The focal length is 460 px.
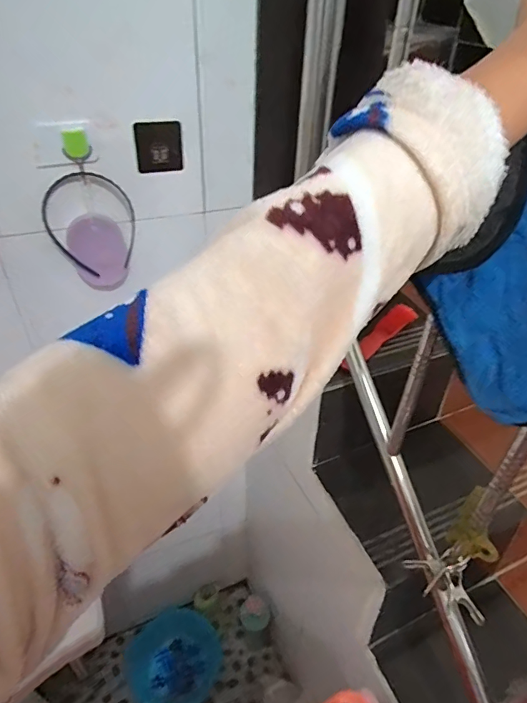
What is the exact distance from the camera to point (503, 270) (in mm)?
383

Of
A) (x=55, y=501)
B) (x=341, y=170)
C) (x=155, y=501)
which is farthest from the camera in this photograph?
(x=341, y=170)

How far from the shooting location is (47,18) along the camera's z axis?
377 millimetres

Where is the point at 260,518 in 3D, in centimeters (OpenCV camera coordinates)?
(-0.8, 48.9, 133.2)

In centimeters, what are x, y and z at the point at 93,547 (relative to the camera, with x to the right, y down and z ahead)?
(-6.3, 7.2, 16.8)

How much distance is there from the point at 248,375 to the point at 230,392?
11 mm

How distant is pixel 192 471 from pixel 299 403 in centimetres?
6.8

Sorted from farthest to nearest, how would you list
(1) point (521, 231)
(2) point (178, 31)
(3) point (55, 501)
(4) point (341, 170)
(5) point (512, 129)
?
(2) point (178, 31), (1) point (521, 231), (5) point (512, 129), (4) point (341, 170), (3) point (55, 501)

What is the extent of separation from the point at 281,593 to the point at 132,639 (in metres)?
0.491

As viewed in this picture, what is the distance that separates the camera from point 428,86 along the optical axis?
21.9 centimetres

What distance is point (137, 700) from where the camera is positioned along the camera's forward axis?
1.258 metres

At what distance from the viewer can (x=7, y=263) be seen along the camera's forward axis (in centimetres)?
64.1

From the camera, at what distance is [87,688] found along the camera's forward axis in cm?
127.1

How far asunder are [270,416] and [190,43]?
587 mm

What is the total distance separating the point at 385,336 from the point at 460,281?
396 millimetres

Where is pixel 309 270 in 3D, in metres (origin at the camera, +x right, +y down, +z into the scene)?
(0.020, -0.035, 0.197)

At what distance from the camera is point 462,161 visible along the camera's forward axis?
216 mm

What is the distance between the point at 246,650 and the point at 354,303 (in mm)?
1501

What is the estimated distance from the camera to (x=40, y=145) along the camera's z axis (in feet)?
1.962

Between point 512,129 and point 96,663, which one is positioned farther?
point 96,663

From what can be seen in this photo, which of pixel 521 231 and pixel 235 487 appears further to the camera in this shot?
pixel 235 487

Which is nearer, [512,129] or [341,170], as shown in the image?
[341,170]

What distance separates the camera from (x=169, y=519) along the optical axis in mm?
201
